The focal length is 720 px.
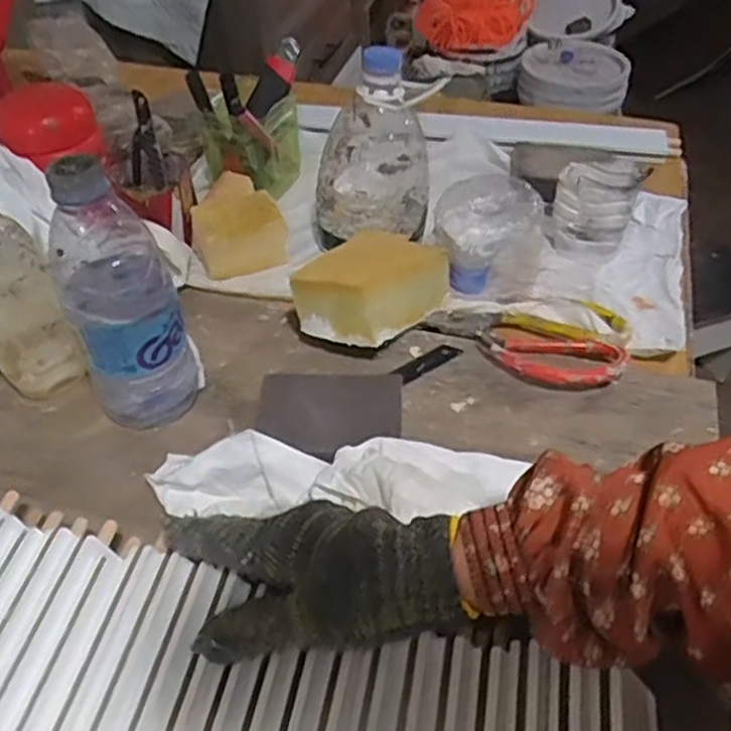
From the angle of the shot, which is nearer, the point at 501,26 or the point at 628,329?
the point at 628,329

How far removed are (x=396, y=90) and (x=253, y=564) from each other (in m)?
0.39

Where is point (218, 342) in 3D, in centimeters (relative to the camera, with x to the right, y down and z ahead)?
(-11.5, -1.8, 57.0)

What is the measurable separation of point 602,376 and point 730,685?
23.6 centimetres

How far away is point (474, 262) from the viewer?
58.7 cm

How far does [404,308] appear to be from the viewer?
55.6 centimetres

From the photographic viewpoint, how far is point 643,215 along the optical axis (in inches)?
27.21

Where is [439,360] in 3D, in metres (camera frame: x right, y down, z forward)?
(0.057, -0.003, 0.555)

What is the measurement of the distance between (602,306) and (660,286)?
75 mm

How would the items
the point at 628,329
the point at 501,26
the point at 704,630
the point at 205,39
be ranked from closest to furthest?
the point at 704,630, the point at 628,329, the point at 205,39, the point at 501,26

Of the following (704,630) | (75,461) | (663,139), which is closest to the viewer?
(704,630)

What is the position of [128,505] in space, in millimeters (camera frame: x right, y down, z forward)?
(-156, 92, 475)

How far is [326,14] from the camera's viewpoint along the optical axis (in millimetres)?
1524

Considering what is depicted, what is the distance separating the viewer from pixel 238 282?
0.64 meters

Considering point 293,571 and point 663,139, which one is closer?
point 293,571

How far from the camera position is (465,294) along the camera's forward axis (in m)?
0.61

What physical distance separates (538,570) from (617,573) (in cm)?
3.5

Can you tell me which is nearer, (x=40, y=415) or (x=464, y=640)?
(x=464, y=640)

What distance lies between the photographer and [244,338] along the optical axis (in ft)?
1.88

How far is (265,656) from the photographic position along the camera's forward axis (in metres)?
0.35

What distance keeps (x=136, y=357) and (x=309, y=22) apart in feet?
4.02

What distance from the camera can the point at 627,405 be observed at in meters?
0.53

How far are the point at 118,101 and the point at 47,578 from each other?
469mm
